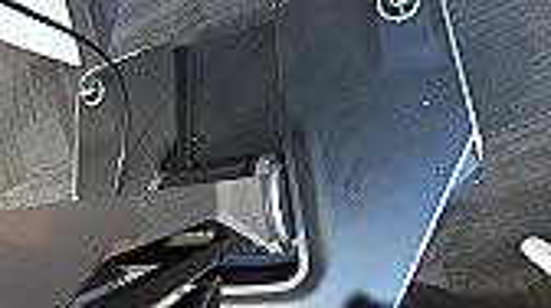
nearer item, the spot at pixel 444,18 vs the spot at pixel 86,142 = The spot at pixel 444,18.
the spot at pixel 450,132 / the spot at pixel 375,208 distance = 13.1 cm.
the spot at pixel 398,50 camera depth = 38.3 cm.
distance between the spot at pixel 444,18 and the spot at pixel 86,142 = 61.7 cm.
